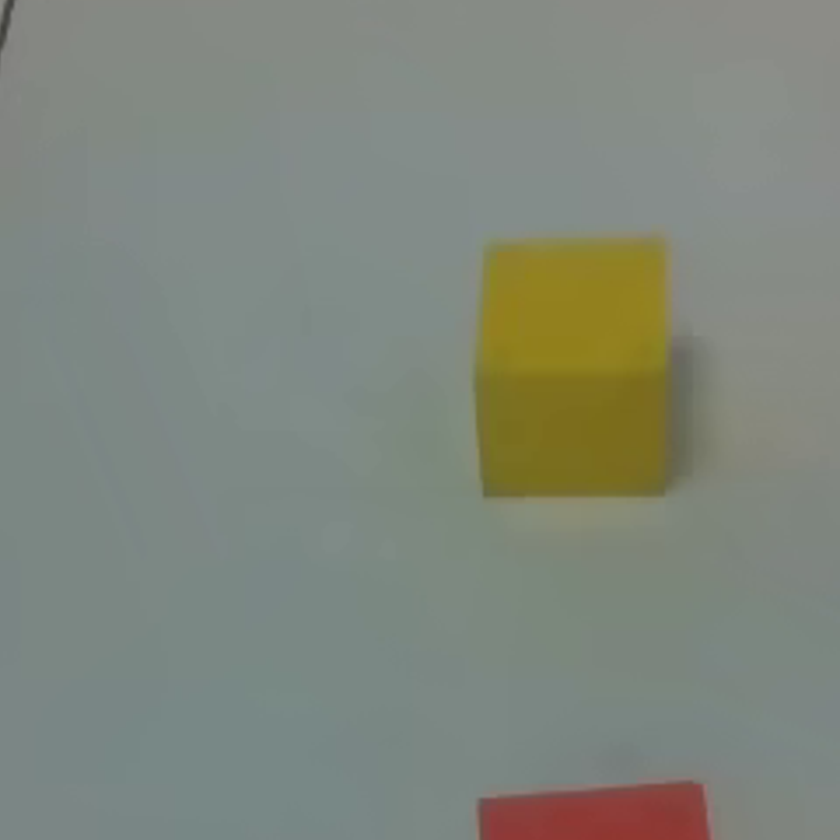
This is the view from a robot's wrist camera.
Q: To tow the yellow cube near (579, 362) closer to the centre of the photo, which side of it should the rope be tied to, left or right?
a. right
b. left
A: b
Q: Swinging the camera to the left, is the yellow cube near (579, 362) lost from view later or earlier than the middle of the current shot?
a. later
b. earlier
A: b
